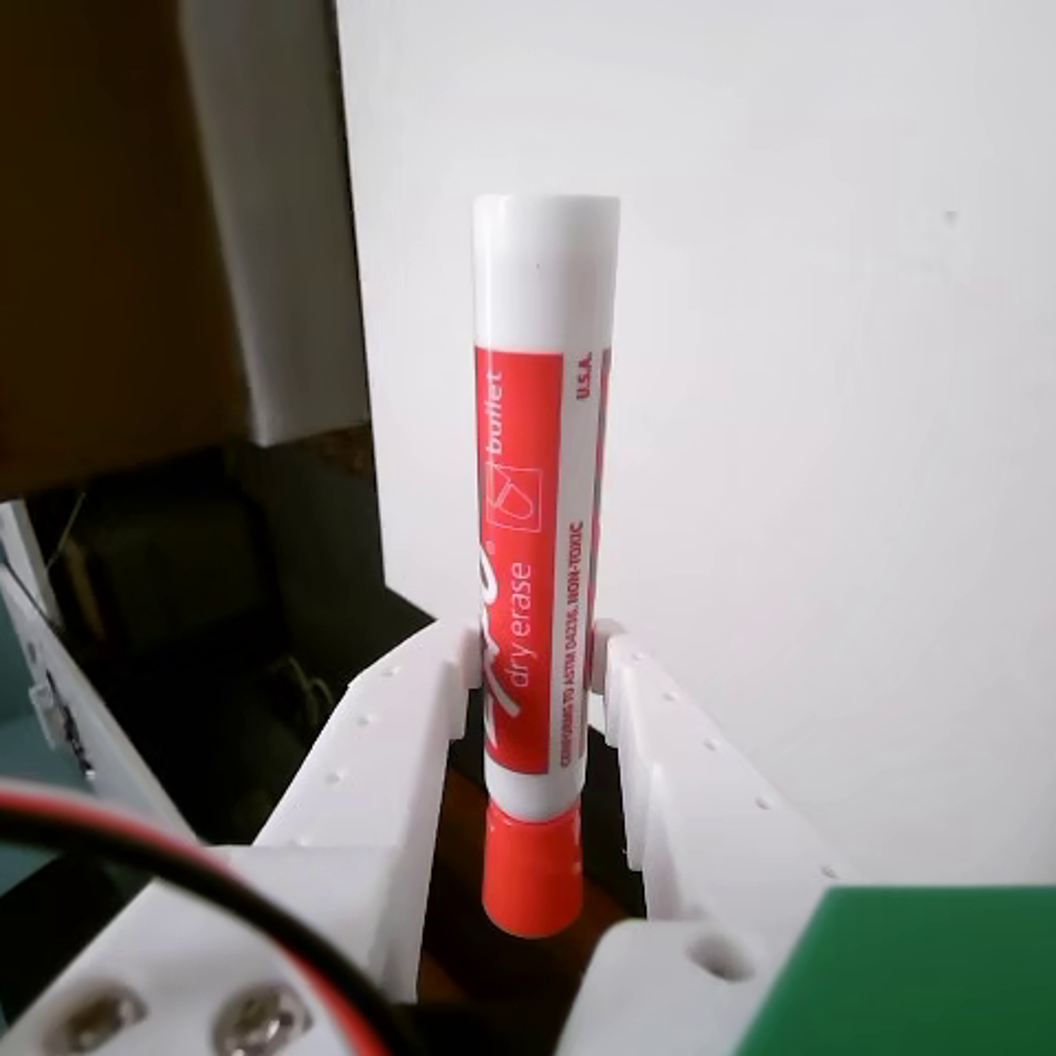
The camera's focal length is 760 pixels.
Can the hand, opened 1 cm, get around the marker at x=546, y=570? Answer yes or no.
no
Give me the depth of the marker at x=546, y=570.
The camera is 0.132 m from the marker at x=546, y=570.
